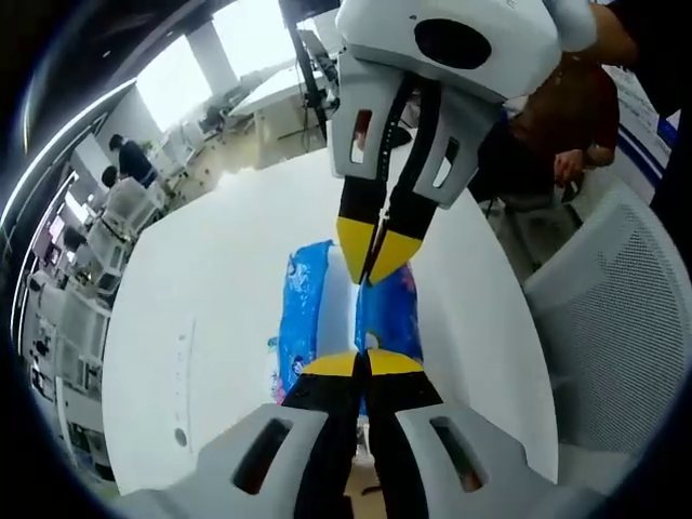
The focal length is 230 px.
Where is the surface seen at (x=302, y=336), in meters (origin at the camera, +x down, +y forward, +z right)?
(0.052, 0.128, -0.032)

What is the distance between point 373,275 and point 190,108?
491.8 centimetres

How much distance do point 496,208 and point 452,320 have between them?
3.435ft

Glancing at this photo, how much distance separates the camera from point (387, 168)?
0.361 ft

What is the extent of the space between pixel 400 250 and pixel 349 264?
3.2 centimetres

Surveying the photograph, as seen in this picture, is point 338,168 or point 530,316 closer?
point 338,168

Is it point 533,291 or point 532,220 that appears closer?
point 533,291

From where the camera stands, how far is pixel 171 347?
1.080 feet

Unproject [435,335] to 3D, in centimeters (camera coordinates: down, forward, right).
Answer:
(10.8, 26.3, 10.1)

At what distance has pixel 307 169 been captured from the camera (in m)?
0.539

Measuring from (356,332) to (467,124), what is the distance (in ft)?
0.415

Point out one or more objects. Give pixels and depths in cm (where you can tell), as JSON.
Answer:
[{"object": "grey mesh chair", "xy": [616, 314]}, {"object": "white table", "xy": [216, 270], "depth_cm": 41.5}, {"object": "seated person", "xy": [562, 119]}, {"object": "soft blue tissue pack", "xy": [298, 308], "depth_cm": 14.2}]

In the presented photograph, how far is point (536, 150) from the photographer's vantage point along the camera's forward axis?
1.943 ft

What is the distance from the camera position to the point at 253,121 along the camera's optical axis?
10.508 feet

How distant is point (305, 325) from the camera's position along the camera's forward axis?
0.434 ft

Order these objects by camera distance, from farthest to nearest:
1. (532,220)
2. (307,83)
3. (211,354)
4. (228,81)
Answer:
(228,81) → (532,220) → (307,83) → (211,354)

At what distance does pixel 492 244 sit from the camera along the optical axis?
0.313 meters

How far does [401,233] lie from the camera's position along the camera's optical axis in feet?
0.390
